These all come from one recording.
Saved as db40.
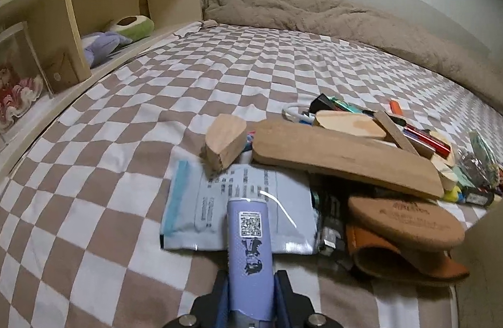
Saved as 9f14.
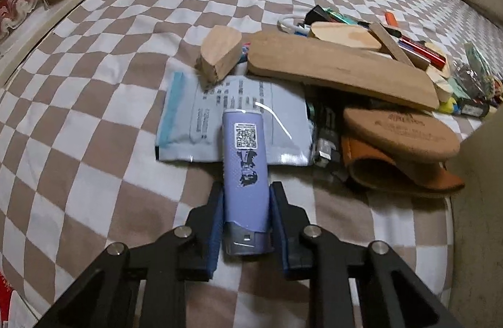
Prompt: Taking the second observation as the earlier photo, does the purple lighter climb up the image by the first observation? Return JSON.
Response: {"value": "no"}

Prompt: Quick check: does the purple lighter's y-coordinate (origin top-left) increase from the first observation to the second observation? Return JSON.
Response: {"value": "no"}

